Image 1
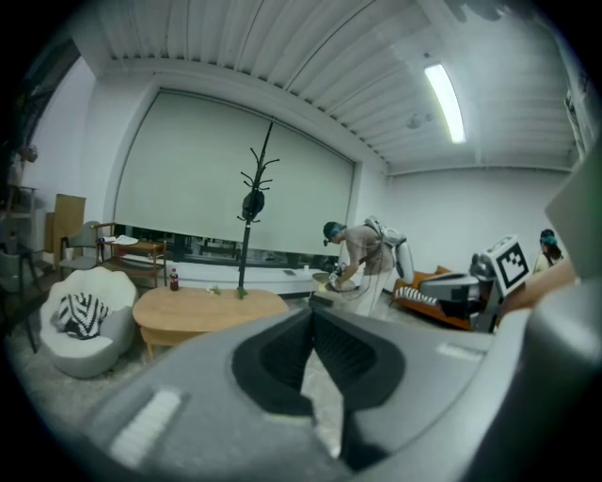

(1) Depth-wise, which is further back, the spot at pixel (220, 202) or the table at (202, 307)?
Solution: spot at pixel (220, 202)
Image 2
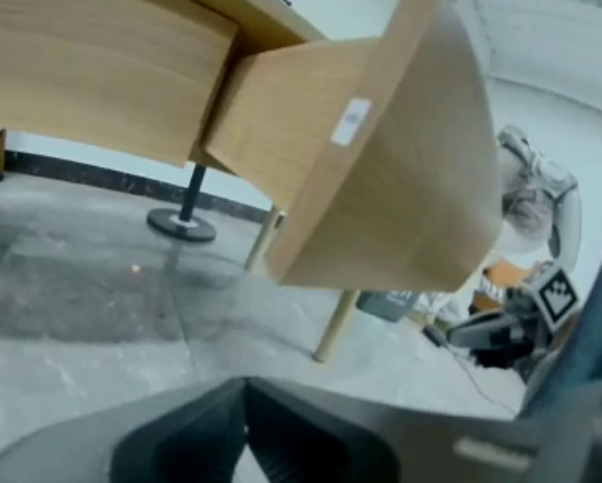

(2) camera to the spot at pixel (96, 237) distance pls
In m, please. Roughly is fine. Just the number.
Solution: 0.5
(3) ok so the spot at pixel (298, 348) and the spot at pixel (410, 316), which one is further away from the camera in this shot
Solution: spot at pixel (410, 316)
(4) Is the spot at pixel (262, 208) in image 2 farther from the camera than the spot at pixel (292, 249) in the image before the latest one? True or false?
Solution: False.
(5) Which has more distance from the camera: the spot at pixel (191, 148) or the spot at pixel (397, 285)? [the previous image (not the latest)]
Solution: spot at pixel (397, 285)
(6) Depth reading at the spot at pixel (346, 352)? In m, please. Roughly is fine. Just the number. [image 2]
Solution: 0.6
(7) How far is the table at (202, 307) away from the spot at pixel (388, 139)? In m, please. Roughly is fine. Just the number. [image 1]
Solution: 3.2
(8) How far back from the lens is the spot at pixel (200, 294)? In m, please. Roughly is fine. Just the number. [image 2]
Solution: 0.5
